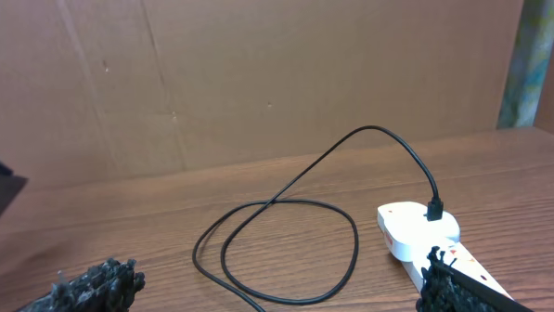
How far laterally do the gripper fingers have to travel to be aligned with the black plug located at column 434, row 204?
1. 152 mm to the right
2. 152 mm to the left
1.

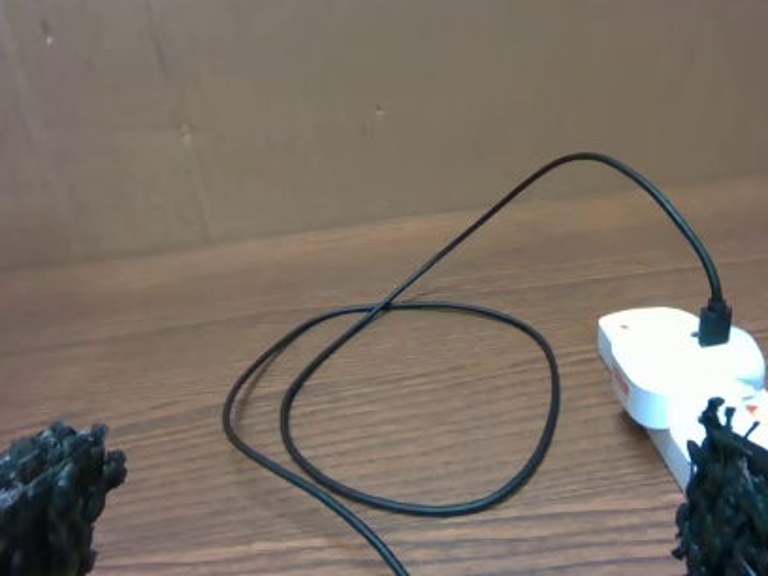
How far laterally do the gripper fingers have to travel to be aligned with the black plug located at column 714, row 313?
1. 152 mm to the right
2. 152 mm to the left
1.

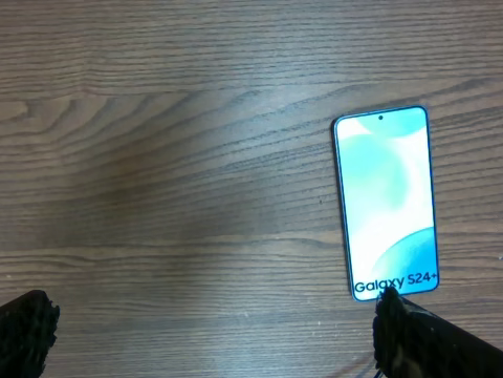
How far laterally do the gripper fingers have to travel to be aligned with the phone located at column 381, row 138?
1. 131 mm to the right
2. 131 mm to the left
1.

